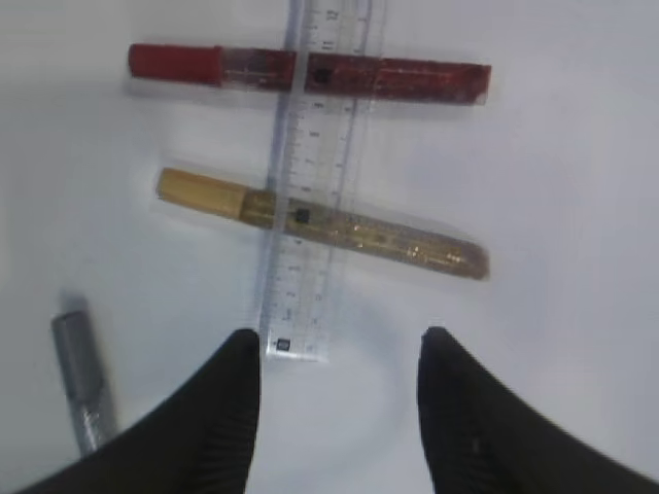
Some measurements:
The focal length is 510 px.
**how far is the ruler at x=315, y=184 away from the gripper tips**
3.7 inches

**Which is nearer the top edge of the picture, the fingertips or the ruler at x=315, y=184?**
the ruler at x=315, y=184

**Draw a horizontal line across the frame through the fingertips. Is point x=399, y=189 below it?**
no

